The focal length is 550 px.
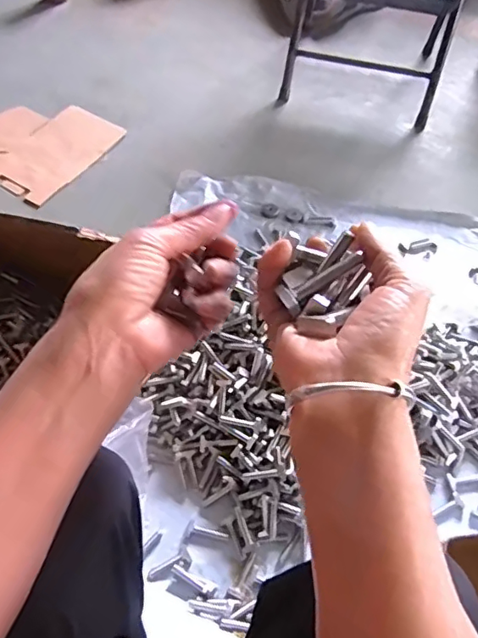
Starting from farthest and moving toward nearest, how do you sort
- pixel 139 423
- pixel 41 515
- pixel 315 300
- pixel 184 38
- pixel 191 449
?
pixel 184 38 → pixel 191 449 → pixel 139 423 → pixel 315 300 → pixel 41 515

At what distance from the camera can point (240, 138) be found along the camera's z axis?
1153 mm

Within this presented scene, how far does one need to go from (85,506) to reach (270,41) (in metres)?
1.338

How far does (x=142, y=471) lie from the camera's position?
73.2 cm

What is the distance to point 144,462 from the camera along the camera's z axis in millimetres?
732

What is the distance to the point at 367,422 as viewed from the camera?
0.802 feet

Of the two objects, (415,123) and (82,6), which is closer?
(415,123)

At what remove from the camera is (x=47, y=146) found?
1105 mm

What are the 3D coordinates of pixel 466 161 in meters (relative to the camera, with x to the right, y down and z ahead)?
(0.476, -0.329, 1.138)

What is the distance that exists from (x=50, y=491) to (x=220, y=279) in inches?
5.44

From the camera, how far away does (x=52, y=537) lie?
0.267 meters

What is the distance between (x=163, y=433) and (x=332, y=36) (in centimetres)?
112.4

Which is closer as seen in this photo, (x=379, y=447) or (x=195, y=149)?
(x=379, y=447)

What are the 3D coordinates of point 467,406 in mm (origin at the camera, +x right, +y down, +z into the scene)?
(322, 123, 774)

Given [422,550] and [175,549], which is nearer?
[422,550]

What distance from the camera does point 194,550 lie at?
2.266 feet

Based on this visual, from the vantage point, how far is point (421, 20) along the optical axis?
1369mm

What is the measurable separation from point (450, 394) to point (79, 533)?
2.014 ft

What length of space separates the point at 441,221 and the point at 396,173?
0.158m

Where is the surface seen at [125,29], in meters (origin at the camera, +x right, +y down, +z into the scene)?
(-0.282, -0.722, 1.355)

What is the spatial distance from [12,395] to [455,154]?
1117mm

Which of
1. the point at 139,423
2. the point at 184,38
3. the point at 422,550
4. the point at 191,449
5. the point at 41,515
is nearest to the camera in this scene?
the point at 422,550

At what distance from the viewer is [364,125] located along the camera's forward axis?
3.896ft
